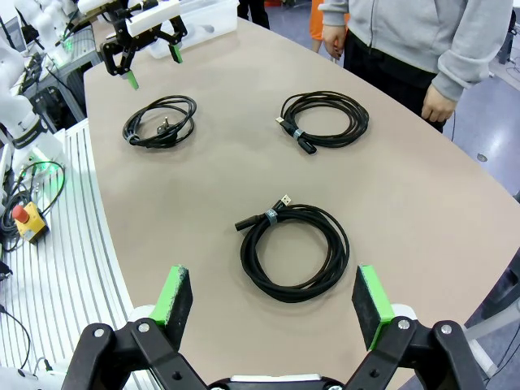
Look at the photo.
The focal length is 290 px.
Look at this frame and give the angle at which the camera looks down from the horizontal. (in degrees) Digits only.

52

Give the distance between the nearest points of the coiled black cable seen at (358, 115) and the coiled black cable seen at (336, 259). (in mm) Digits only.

105

